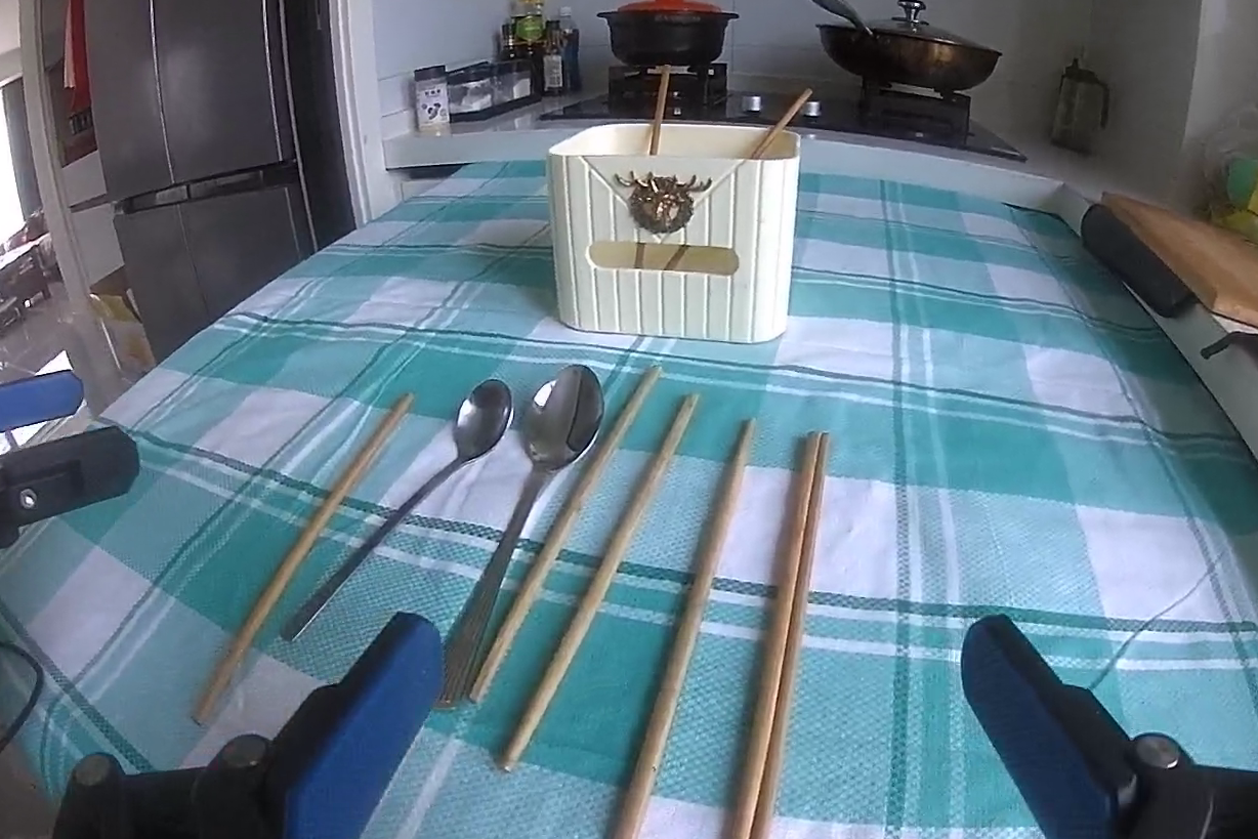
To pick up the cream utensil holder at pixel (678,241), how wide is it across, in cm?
15.4

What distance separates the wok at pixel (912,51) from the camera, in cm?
79.6

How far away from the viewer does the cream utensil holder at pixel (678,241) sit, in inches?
14.9

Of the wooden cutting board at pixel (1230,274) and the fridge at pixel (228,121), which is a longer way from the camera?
fridge

